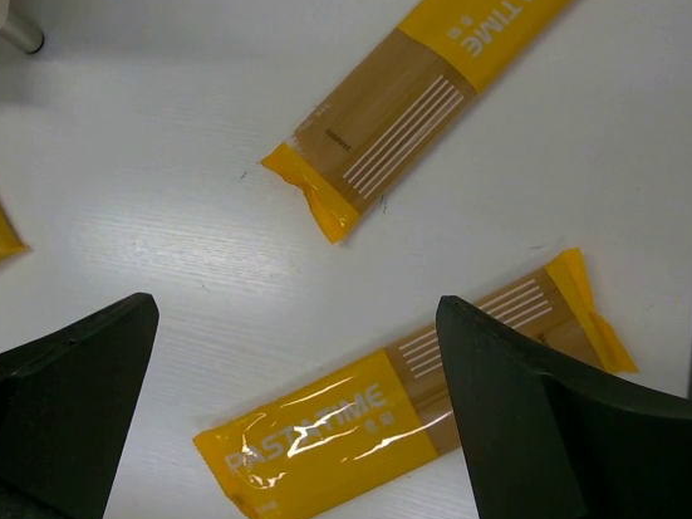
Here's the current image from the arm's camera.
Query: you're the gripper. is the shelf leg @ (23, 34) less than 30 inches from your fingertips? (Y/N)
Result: Y
